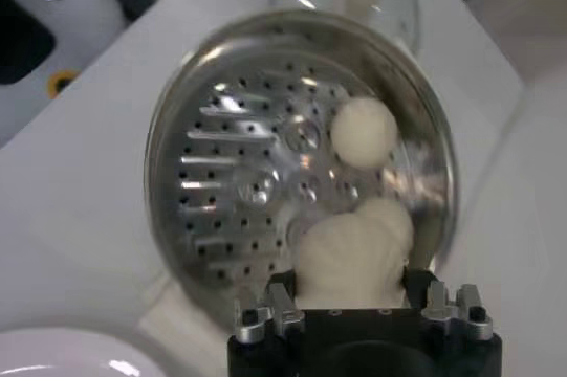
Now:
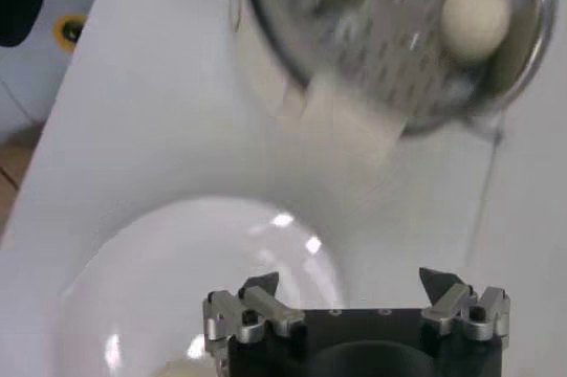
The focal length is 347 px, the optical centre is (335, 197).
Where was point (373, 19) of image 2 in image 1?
[274, 213]
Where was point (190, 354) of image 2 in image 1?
out of view
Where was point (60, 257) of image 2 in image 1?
out of view
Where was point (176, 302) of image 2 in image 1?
out of view
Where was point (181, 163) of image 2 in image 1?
[63, 279]
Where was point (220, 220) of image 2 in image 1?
[77, 350]
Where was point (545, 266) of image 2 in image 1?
out of view
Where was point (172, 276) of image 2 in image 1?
out of view
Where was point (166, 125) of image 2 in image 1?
[63, 238]
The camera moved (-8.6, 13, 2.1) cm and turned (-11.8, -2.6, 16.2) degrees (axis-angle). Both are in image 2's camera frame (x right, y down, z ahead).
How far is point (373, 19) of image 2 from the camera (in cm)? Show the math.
Match in image 1: (274, 213)
Lens distortion: small
With the camera's turn undone = (274, 213) rotated by (11.8, 2.6, -16.2) degrees = (286, 156)
Shift in y = 156 − 19 = 137 px
Pixels from centre = 156 − 197 = -41 px
Depth = (focal length × move down − pixels from centre × move ahead) ÷ shift = (347 × 13 − (-41) × 2.1) ÷ 137 = (4511 − (-86.1)) ÷ 137 = 4597.1 ÷ 137 = 33.6 cm
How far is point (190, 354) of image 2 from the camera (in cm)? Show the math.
Match in image 1: out of view, so can't triangulate
Depth by eye ≈ 39.9 cm
